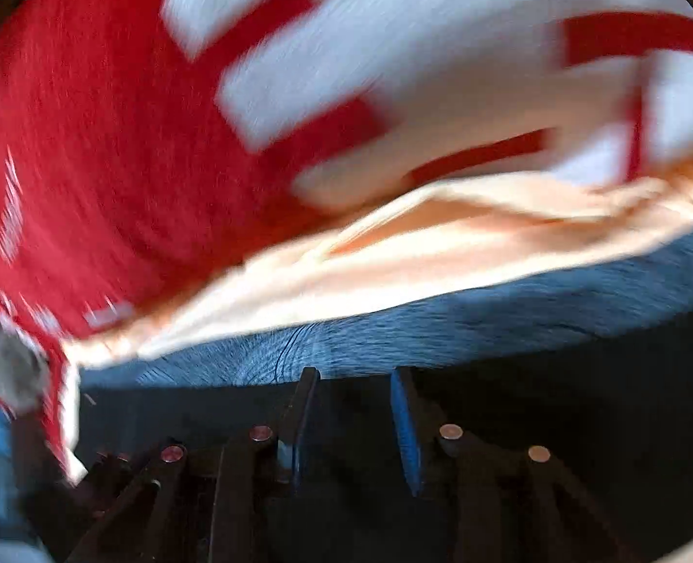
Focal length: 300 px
(1) Where along the depth axis is the waistband at (459, 320), counting from the camera (millimeters)? Leave out the unit.
Solution: 141
(2) Is the surface at (464, 334) set back farther from the camera than the surface at (207, 323)? Write 1 for yes and 0 for no.
Solution: 0
(3) i need the depth for the surface at (360, 99)
Use millimeters. Leave out the unit.
Solution: 84
(4) How far from the camera would you say the surface at (362, 134) is (millimeters)? Leave out the unit.
Solution: 97
(5) camera to the surface at (534, 267) distance pls
Use millimeters. Leave out the unit.
Solution: 129
(6) Please tell me the depth of the surface at (523, 266) as seen from the camera. Use millimeters. Leave out the unit.
Solution: 131
